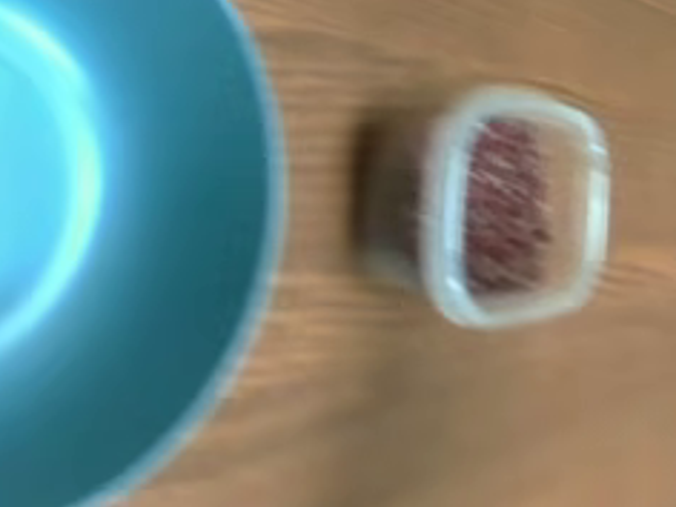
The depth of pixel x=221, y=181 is thirty centimetres.
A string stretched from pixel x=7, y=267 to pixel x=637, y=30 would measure fifty-seven centimetres.
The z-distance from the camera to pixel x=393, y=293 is fifty-two centimetres.
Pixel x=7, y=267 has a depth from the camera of thirty-one centimetres.
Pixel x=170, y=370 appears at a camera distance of thirty centimetres.
